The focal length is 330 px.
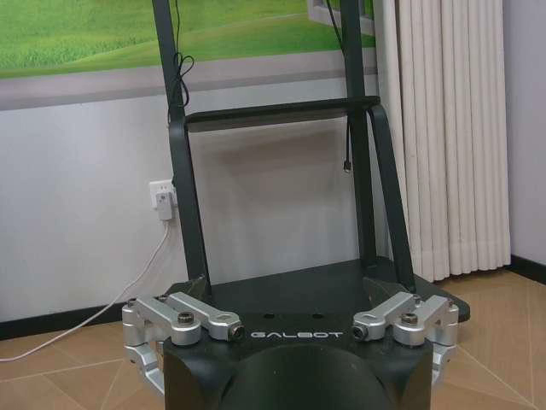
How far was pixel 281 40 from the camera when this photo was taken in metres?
1.036

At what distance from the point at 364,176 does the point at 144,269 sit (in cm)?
75.8

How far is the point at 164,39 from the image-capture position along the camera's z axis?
2.824 feet

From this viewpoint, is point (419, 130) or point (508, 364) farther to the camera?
point (419, 130)

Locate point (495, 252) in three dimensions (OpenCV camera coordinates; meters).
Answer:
(0.736, 0.143, 1.075)

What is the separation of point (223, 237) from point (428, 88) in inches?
30.41

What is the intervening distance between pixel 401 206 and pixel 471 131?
38.2cm

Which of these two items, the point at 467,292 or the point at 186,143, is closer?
the point at 186,143

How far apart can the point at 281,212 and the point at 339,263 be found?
26.1 centimetres

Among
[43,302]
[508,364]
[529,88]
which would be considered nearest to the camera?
[508,364]

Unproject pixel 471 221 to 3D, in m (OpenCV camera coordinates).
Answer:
(0.643, 0.043, 1.052)

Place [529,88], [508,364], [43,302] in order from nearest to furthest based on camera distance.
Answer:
[508,364], [529,88], [43,302]

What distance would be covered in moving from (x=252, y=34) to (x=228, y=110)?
0.417 metres

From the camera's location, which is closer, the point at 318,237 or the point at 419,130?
the point at 419,130

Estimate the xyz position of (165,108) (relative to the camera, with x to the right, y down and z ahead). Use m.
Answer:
(-0.316, -0.306, 1.018)

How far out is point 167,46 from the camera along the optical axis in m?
0.865

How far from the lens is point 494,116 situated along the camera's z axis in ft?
3.311

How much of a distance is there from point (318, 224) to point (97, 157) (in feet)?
2.407

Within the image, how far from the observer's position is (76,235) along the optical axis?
3.407 ft

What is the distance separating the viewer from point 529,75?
957mm

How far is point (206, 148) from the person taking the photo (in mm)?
1052

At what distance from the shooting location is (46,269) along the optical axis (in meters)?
1.041

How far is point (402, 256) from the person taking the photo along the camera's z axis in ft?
2.831
